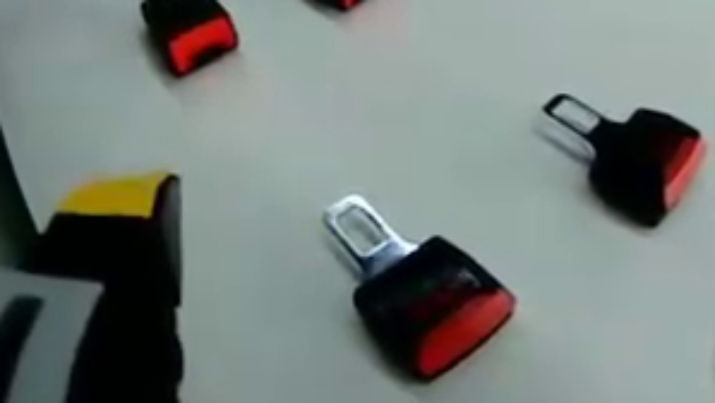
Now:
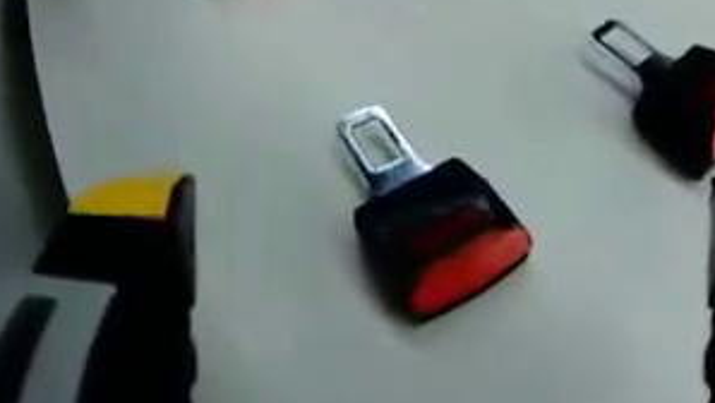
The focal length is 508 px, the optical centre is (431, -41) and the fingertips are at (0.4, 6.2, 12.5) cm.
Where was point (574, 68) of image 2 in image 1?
[530, 141]
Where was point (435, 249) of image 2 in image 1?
[429, 318]
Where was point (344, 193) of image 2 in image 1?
[339, 277]
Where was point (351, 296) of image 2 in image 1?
[360, 366]
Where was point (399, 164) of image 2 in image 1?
[385, 247]
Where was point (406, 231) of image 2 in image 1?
[401, 305]
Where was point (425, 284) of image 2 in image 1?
[426, 349]
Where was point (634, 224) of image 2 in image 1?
[602, 276]
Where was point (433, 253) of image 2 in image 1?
[428, 321]
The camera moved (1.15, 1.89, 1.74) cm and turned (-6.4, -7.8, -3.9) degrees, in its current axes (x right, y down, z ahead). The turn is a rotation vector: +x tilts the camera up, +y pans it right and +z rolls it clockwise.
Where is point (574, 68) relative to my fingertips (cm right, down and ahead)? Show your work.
In image 1: (530, 141)
Lens distortion: too large to triangulate
Depth by eye ≈ 23.3 cm
Right of the camera ≈ 6.8 cm
Down from the camera ≈ 5.2 cm
From the fingertips = (right, down, depth) - fingertips = (6.8, 5.2, 23.3) - (0.4, 6.2, 12.5) = (6.4, -1.0, 10.8) cm
Would the fingertips close on that exact spot? no
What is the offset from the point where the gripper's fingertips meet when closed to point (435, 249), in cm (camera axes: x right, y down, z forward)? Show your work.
In image 1: (429, 318)
Lens distortion: too large to triangulate
Depth by eye ≈ 14.1 cm
Right of the camera ≈ 0.1 cm
Down from the camera ≈ 9.1 cm
From the fingertips = (right, down, depth) - fingertips = (0.1, 9.1, 14.1) - (0.4, 6.2, 12.5) = (-0.3, 2.9, 1.6) cm
Would the fingertips close on that exact spot? no
